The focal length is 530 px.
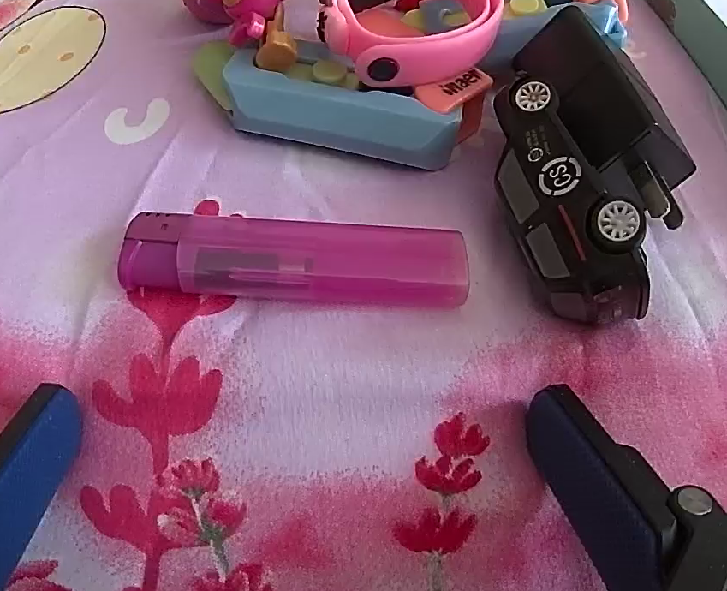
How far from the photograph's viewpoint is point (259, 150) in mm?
140

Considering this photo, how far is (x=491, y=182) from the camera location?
0.471 feet

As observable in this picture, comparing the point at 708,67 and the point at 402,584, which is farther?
the point at 708,67

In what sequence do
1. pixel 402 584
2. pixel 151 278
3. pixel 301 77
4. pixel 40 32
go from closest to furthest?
pixel 402 584
pixel 151 278
pixel 301 77
pixel 40 32

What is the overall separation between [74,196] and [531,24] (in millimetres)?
151

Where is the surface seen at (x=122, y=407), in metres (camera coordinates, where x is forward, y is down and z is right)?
(0.101, 0.025, -0.050)

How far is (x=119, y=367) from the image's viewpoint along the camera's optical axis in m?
0.105

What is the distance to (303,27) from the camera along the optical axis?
6.81 inches

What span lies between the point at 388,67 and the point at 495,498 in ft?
0.348

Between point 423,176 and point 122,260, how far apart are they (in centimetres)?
8.2

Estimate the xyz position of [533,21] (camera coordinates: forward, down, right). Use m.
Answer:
(0.150, -0.087, 0.058)

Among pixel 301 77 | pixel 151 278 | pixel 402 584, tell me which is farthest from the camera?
pixel 301 77

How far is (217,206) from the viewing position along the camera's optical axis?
0.129 meters

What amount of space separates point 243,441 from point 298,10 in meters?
0.157

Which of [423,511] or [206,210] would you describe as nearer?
[423,511]

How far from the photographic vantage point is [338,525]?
0.308ft

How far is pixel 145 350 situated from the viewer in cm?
10.8

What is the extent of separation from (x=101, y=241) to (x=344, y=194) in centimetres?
6.4

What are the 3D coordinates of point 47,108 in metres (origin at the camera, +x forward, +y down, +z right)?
(0.144, -0.061, -0.104)

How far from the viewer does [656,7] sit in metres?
0.205

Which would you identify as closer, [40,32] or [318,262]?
[318,262]

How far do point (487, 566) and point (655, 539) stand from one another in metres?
0.036

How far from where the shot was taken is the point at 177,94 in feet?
0.491
